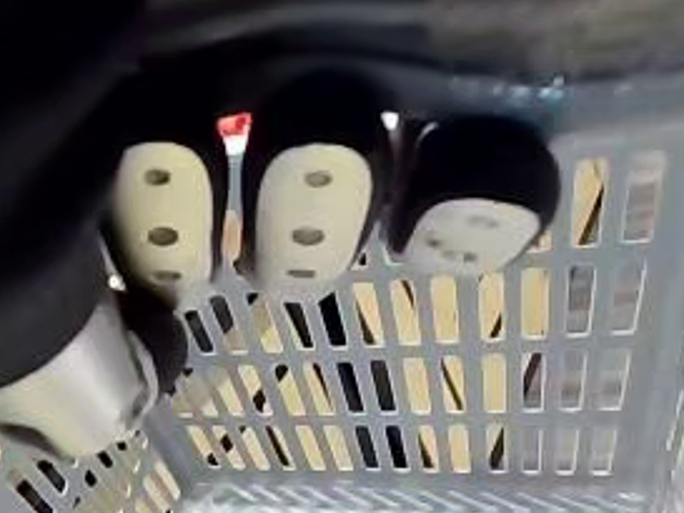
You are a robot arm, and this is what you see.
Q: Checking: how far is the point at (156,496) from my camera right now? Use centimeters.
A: 35.1
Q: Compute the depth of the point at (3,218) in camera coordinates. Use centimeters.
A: 6.1
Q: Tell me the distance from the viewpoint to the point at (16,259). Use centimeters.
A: 6.4
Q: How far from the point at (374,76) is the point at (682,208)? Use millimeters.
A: 192
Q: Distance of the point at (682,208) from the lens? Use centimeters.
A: 25.3
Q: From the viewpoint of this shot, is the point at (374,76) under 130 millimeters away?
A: yes
